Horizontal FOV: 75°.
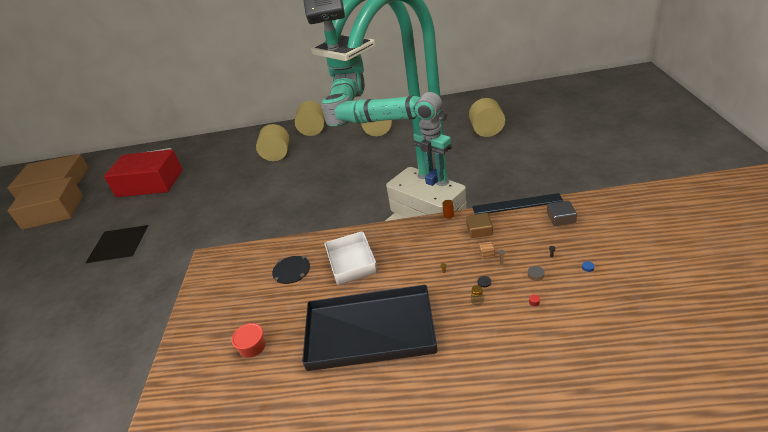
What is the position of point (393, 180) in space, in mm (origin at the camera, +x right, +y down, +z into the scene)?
(58, -216, 3060)

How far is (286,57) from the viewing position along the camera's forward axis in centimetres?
452.1

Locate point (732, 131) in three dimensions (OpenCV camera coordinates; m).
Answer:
(2.534, -0.614, 3.654)

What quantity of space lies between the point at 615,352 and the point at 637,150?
8.581 ft

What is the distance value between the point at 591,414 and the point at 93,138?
5086mm

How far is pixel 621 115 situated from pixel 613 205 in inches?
95.86

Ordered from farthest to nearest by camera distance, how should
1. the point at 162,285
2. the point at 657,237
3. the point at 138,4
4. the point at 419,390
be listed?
the point at 138,4, the point at 162,285, the point at 657,237, the point at 419,390

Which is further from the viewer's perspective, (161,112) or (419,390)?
(161,112)

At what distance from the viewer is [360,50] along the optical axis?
2.084 m

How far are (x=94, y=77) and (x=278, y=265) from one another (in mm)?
3668

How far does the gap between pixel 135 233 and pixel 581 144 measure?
3.416m

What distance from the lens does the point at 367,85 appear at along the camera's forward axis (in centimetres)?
472.4

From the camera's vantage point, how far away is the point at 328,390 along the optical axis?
1.513 m

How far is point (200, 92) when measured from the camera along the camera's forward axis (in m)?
4.679

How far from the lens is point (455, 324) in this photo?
5.367 feet

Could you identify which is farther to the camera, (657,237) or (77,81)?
(77,81)

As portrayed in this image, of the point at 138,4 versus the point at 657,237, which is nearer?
the point at 657,237

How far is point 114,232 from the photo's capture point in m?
3.794

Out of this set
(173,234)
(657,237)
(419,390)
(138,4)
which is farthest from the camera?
(138,4)

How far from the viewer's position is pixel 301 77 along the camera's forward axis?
4642mm

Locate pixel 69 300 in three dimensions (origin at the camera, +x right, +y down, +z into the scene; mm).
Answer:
(-2050, 551, 3276)

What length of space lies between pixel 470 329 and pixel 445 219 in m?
0.571

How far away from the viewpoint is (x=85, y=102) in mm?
4679
